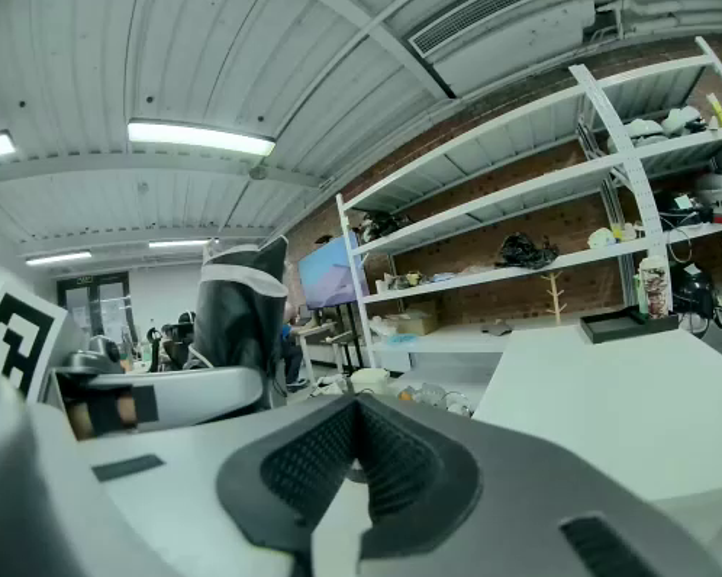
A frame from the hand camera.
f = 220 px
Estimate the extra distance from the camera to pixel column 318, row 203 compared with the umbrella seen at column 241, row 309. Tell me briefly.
About 2.95 m.

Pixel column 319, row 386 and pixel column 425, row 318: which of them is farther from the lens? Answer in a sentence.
Pixel column 319, row 386 is the farther one.

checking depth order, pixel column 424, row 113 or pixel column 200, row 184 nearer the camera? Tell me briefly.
Pixel column 424, row 113.

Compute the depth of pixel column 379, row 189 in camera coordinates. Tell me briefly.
About 1.63 m from the camera.

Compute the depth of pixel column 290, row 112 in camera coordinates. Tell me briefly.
Roughly 1.73 m.

